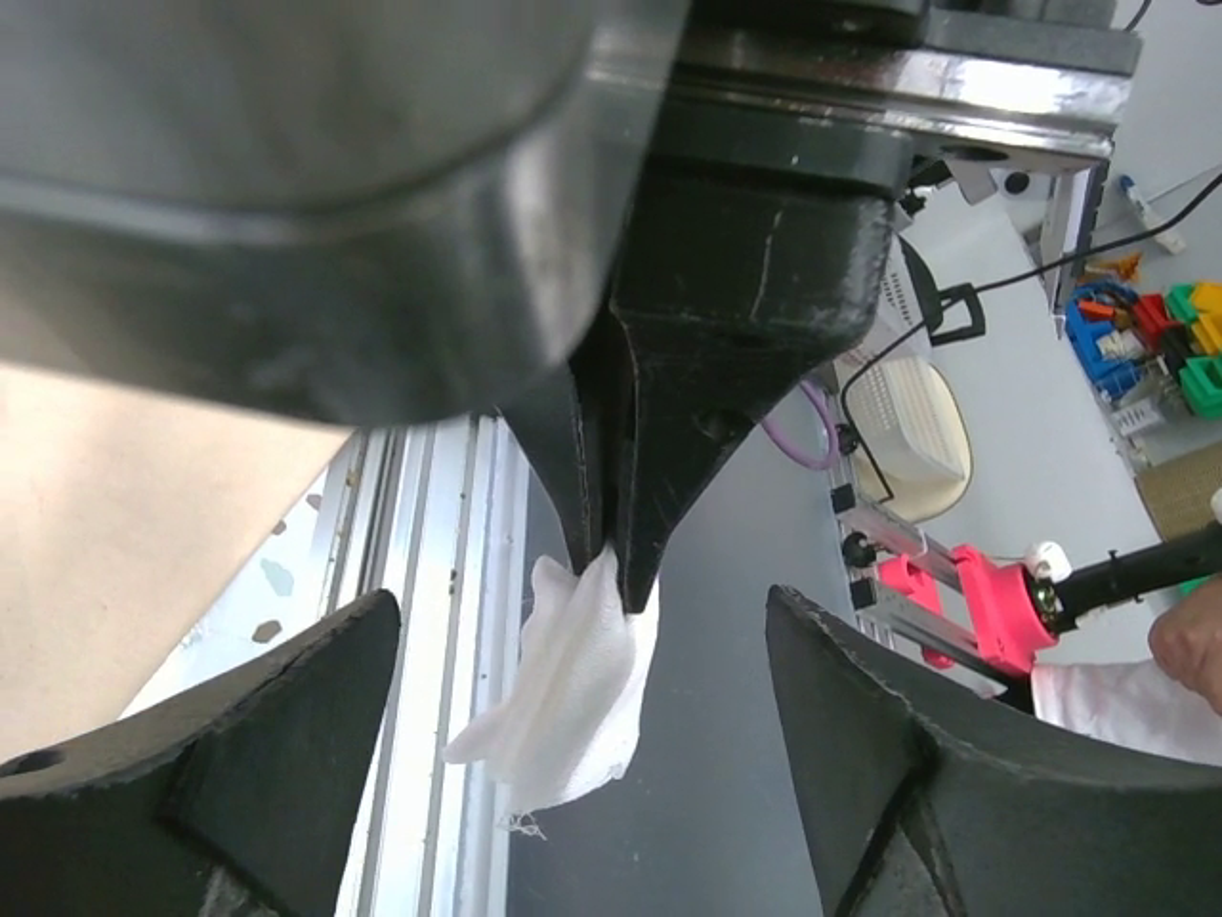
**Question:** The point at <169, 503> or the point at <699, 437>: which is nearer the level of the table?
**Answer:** point at <169, 503>

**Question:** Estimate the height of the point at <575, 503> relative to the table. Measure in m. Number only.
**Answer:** 0.239

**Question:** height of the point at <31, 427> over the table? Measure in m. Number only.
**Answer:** 0.000

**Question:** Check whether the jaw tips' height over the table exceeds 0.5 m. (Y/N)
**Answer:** N

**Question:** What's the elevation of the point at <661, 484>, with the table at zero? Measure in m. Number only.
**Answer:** 0.259

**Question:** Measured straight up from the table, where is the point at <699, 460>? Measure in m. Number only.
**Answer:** 0.269

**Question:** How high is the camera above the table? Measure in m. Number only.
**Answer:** 0.329

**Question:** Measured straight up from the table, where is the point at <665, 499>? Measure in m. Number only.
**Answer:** 0.257

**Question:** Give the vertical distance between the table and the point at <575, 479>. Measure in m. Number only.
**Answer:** 0.245

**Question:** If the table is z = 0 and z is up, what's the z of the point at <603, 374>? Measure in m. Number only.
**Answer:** 0.265

